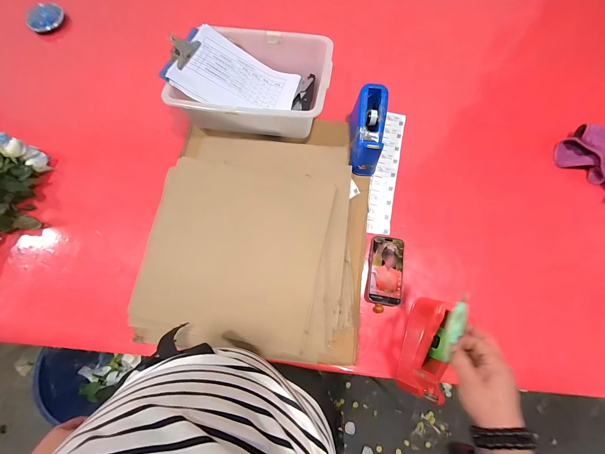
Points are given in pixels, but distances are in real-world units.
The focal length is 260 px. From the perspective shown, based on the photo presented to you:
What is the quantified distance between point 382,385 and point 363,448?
0.274 meters

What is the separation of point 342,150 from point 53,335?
88.3 cm

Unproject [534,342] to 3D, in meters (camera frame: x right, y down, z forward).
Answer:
(0.557, 0.278, 0.635)

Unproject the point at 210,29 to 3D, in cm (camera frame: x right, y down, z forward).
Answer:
(-25.2, -54.3, 72.6)

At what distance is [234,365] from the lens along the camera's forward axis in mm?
355

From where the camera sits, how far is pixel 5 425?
1364mm

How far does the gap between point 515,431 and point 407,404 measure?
1.100 meters

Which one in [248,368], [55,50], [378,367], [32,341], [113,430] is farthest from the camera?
[55,50]

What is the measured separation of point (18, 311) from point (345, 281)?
0.816 m

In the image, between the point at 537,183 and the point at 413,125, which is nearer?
the point at 537,183

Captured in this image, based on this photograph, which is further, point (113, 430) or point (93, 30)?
point (93, 30)

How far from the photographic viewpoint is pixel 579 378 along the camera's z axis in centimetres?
60.9

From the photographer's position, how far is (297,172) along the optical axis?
70.0 centimetres

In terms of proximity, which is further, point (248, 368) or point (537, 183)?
point (537, 183)

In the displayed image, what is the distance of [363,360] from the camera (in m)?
0.614

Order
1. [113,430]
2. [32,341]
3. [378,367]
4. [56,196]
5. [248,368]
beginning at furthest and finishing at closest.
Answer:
[56,196], [32,341], [378,367], [248,368], [113,430]

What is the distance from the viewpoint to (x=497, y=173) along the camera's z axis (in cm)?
72.3

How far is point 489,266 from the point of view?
26.85 inches

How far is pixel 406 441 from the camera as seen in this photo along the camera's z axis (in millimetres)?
1212

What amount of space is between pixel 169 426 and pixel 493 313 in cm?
72.3

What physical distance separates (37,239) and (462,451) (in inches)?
41.54

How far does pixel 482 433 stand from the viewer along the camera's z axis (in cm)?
34.4

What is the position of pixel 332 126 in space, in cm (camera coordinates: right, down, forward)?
(8.5, -28.7, 75.7)
